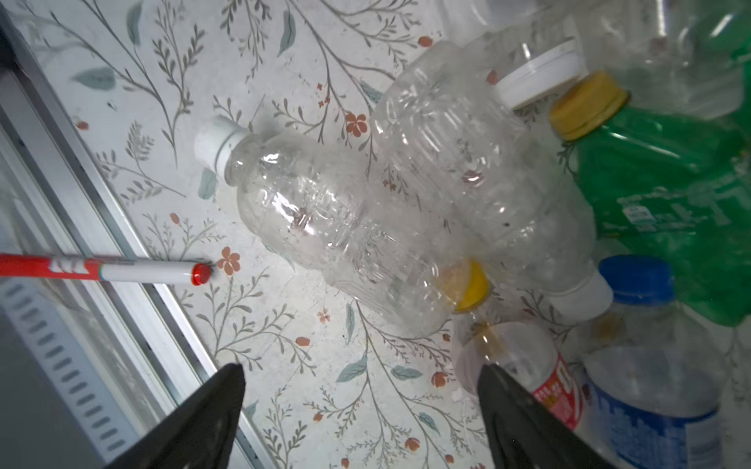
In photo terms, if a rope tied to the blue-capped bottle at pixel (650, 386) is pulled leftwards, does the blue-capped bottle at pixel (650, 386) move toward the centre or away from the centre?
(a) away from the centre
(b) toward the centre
(b) toward the centre
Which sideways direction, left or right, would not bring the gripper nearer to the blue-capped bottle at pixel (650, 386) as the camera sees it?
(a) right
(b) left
(b) left
